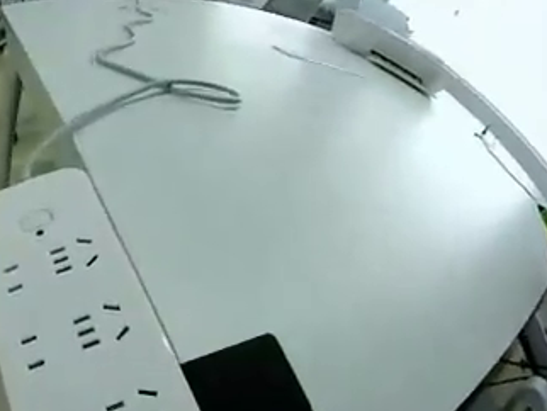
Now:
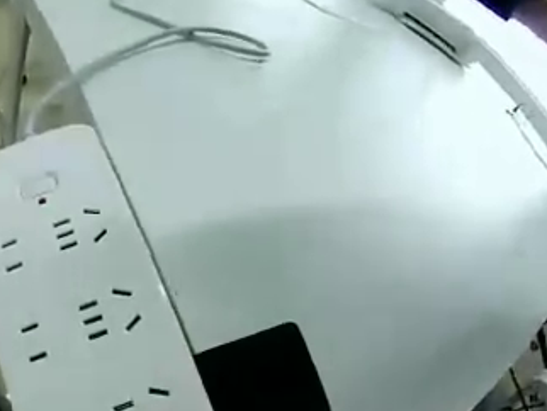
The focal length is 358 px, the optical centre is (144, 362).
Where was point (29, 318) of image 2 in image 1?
[28, 331]
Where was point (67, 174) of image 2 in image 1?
[61, 209]
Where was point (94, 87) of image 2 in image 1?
[84, 136]
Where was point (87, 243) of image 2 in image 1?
[80, 267]
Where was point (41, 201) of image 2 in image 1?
[39, 232]
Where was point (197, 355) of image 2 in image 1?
[183, 364]
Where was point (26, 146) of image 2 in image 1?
[24, 187]
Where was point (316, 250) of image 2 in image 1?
[289, 271]
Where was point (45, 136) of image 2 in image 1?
[40, 178]
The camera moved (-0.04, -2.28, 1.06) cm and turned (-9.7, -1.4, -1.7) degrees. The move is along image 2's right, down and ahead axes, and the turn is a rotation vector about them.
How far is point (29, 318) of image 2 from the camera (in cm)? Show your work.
In image 1: (28, 331)
Lens distortion: small
With the camera's turn undone = (28, 331) rotated by (9.7, 1.4, 1.7) degrees = (36, 265)
Parallax in y = 265 - 318 = -53 px
Pixels from centre = 265 - 362 = -97 px
Depth = (focal length * move down - pixels from centre * move ahead) / parallax = (358 * (-2.28) - (-97) * 1.06) / (-53) = (-816.24 - (-102.82)) / (-53) = -713.42 / (-53) = 13.5 cm
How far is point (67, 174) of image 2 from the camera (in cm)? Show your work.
In image 1: (61, 209)
Lens distortion: too large to triangulate
Depth by eye ~ 15.2 cm
